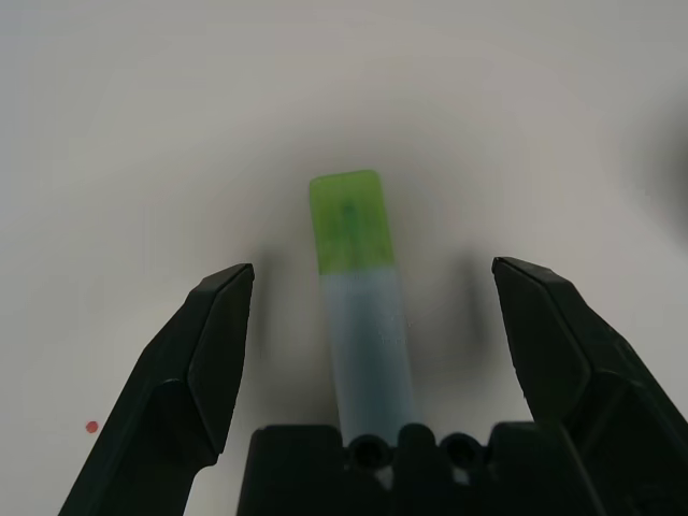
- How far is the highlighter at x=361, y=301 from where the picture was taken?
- It's about 5.4 inches away.
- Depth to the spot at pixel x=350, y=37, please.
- About 6.6 inches from the camera.
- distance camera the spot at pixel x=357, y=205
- Approximately 5.7 inches.
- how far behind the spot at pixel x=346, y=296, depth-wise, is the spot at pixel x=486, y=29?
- About 0.9 inches further away.
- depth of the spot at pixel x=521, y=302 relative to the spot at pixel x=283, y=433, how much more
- Close to 1.6 inches.
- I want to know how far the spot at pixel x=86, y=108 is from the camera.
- It's about 6.7 inches away.
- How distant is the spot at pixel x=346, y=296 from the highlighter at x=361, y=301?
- Close to 0.2 inches.
